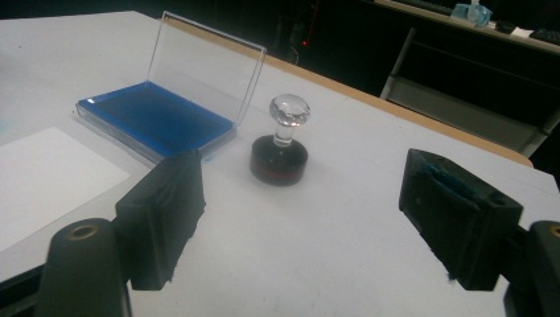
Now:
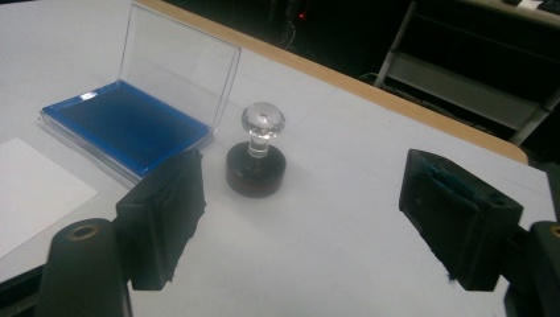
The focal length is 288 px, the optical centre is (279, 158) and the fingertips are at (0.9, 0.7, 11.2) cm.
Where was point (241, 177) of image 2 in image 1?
[266, 165]
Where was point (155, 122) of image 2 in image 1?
[182, 117]
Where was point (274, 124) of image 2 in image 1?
[301, 112]
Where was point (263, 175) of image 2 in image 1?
[287, 163]
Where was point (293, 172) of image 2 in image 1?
[313, 166]
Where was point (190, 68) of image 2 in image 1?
[214, 75]
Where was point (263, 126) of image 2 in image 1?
[292, 112]
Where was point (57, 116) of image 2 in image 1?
[91, 108]
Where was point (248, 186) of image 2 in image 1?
[274, 174]
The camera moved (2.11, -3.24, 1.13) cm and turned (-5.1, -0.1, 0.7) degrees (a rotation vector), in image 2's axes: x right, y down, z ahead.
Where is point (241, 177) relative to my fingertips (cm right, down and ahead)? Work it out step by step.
Same point in image 1: (266, 165)
Lens distortion: small
Without the rotation = (266, 165) rotated by (5.1, 0.1, -0.7) degrees = (266, 139)
Parallax in y = 139 - 177 = -38 px
Pixels from centre = 139 - 158 = -19 px
Depth = (focal length × move down - pixels from centre × move ahead) / parallax = (288 × (-3.24) - (-19) × 1.13) / (-38) = (-933.12 - (-21.47)) / (-38) = -911.65 / (-38) = 24.0 cm
Right of the camera = (x - centre x) × depth / focal length = (241 - 279) × 24.0 / 288 = -3.2 cm
Down from the camera = (y - centre y) × depth / focal length = (177 - 158) × 24.0 / 288 = 1.6 cm
Offset = (right, down, depth) - fingertips = (-3.2, 1.6, 24.0) - (0.9, 0.7, 11.2) = (-4.1, 0.9, 12.8) cm
Is that point where the fingertips would close? no
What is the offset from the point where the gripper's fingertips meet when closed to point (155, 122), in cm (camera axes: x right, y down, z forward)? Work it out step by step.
Same point in image 1: (182, 117)
Lens distortion: small
Without the rotation = (182, 117) rotated by (5.1, 0.1, -0.7) degrees = (180, 92)
Parallax in y = 92 - 122 = -30 px
Pixels from centre = 92 - 158 = -66 px
Depth = (focal length × move down - pixels from centre × move ahead) / parallax = (288 × (-3.24) - (-66) × 1.13) / (-30) = (-933.12 - (-74.58)) / (-30) = -858.54 / (-30) = 28.6 cm
Right of the camera = (x - centre x) × depth / focal length = (155 - 279) × 28.6 / 288 = -12.3 cm
Down from the camera = (y - centre y) × depth / focal length = (122 - 158) × 28.6 / 288 = -3.6 cm
Offset = (right, down, depth) - fingertips = (-12.3, -3.6, 28.6) - (0.9, 0.7, 11.2) = (-13.2, -4.3, 17.4) cm
Is that point where the fingertips would close? no
